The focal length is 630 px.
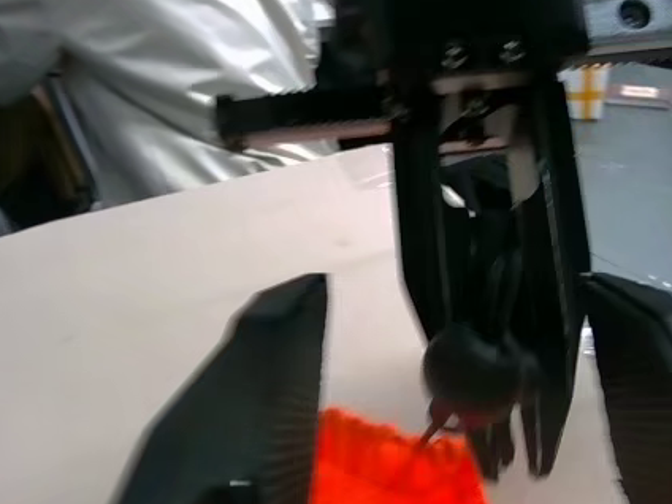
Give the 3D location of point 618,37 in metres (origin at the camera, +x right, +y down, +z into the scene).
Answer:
(0.057, -0.044, 0.121)

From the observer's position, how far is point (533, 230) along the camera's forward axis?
12.5cm

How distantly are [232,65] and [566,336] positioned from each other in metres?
0.86

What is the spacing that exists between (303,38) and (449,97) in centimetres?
90.0

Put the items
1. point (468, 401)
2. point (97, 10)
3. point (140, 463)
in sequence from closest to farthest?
point (140, 463) < point (468, 401) < point (97, 10)

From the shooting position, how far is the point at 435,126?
13.4 cm

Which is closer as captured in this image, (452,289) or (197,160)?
(452,289)

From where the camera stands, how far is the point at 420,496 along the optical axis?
0.727 ft

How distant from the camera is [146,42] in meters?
0.88

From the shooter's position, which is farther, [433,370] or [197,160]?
[197,160]

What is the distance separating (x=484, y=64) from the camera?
114mm

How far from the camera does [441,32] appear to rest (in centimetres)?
11.3

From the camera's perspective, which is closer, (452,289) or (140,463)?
(140,463)

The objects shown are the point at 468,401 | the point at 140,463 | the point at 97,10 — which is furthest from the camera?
the point at 97,10

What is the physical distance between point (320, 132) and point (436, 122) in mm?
29

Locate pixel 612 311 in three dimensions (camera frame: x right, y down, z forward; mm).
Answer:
(40, 9, 88)

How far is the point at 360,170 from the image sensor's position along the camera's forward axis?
543 millimetres

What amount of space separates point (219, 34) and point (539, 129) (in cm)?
85.1

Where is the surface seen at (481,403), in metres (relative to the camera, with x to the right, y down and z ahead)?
(0.024, 0.025, 0.102)

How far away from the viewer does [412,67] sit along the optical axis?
116 mm

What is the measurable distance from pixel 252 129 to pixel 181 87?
0.80 metres

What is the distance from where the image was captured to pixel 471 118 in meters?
0.14

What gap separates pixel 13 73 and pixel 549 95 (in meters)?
0.96
